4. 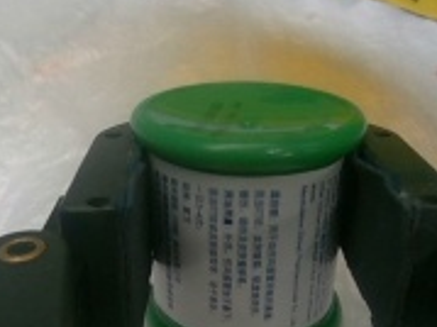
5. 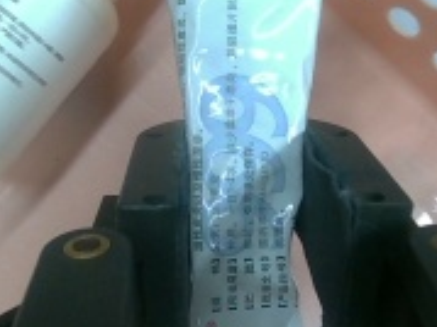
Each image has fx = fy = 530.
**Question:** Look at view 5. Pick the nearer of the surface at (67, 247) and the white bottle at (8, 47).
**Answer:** the surface at (67, 247)

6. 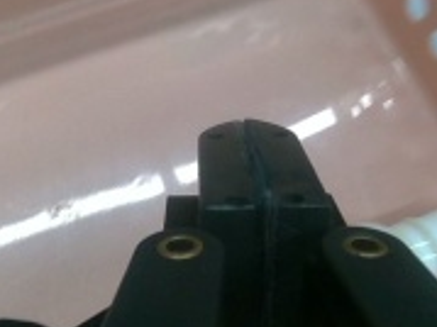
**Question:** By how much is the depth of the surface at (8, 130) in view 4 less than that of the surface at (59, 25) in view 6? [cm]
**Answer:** 3.4 cm

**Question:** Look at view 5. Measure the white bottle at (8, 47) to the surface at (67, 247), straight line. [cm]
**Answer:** 5.8 cm

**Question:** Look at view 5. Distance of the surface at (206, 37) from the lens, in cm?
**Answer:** 9.0 cm

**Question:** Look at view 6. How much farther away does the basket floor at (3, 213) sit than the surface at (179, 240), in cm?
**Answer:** 8.3 cm

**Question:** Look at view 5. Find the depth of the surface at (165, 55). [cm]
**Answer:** 14.6 cm

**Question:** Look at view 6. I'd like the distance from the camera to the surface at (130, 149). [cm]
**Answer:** 17.2 cm

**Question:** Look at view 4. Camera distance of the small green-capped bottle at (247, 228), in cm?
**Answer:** 7.8 cm

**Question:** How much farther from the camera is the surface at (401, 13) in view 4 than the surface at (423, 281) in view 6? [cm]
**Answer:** 15.5 cm

